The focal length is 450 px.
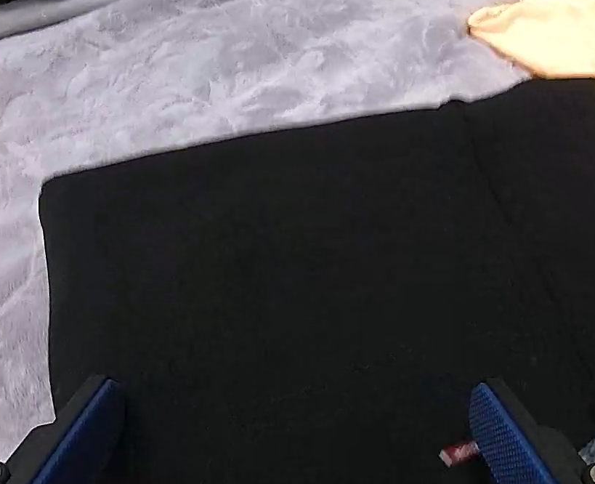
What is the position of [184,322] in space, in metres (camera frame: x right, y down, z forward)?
(-0.035, 0.025, 0.136)

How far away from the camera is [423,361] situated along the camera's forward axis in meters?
0.13

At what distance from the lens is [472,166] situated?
17.8cm

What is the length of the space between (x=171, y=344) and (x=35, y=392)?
9.1 centimetres

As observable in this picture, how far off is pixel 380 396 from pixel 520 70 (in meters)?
0.32

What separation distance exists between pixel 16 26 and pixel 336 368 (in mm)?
398

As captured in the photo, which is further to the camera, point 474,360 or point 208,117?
point 208,117

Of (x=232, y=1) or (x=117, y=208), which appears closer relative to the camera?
(x=117, y=208)

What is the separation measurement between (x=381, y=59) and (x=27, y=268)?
0.28m

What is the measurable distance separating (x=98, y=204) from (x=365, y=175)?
104 millimetres

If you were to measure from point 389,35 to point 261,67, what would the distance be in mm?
114

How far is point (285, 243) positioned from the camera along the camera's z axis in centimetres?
15.2

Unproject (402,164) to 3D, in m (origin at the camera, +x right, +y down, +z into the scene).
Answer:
(0.042, -0.031, 0.175)

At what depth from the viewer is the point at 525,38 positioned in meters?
0.35

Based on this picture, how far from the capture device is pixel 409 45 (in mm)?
331

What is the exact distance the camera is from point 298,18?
1.108 feet

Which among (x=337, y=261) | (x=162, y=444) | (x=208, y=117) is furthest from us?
(x=208, y=117)

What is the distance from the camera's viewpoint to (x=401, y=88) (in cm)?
30.2

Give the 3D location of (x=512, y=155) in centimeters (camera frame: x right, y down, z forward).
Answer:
(9.3, -3.8, 17.8)

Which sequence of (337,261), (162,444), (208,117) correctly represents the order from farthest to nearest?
(208,117), (337,261), (162,444)

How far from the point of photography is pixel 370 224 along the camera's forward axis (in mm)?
158

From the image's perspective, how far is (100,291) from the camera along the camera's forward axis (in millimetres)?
141

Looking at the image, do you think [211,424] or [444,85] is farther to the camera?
[444,85]
